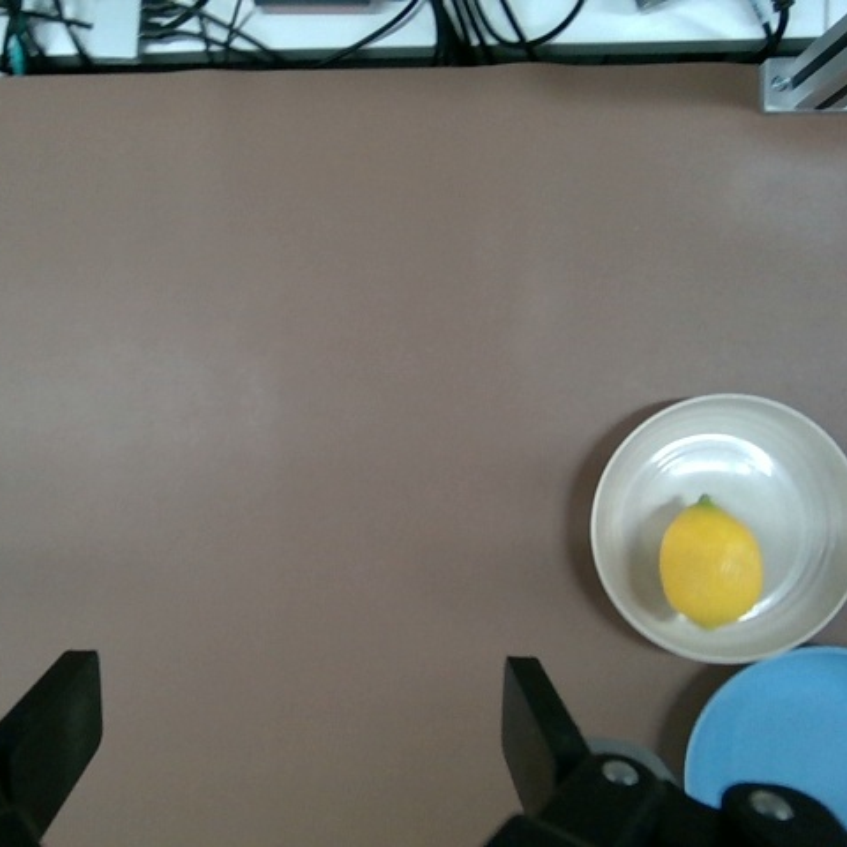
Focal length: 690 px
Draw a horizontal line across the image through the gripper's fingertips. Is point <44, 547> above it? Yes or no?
yes
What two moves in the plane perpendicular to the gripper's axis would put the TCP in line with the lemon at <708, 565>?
right: 0.257 meters and down: 0.056 meters
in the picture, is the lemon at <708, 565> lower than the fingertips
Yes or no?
no
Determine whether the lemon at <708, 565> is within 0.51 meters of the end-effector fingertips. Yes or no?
yes
